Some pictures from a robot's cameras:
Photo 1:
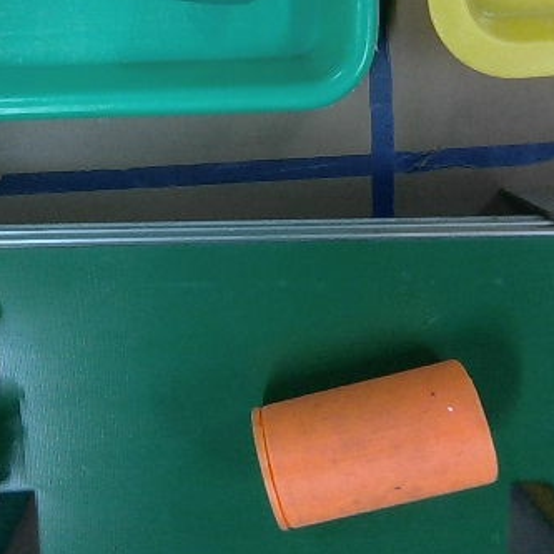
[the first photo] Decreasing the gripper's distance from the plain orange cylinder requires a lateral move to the right.
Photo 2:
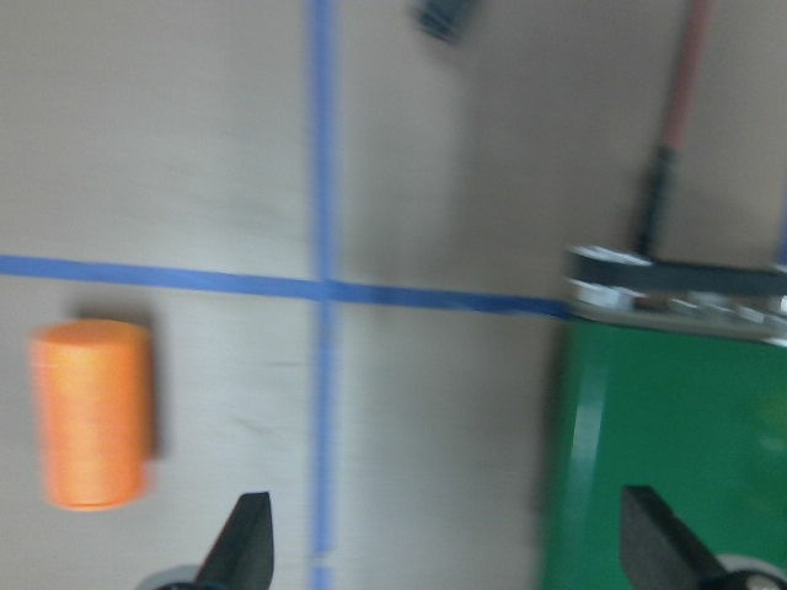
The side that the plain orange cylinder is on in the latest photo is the left.
